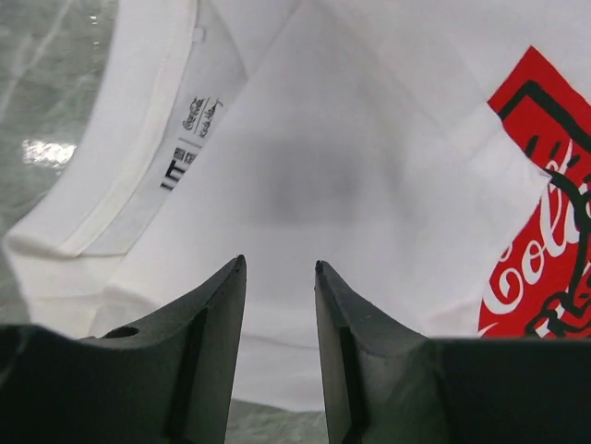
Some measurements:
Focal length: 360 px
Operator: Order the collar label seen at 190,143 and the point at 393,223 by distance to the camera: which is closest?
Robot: collar label seen at 190,143
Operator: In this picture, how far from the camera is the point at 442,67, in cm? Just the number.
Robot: 17.8
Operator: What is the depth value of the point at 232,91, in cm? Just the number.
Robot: 16.3
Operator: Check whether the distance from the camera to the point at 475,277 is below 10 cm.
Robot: Nope.
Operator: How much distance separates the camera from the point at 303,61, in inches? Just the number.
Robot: 6.4
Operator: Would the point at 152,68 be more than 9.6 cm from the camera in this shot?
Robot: Yep.
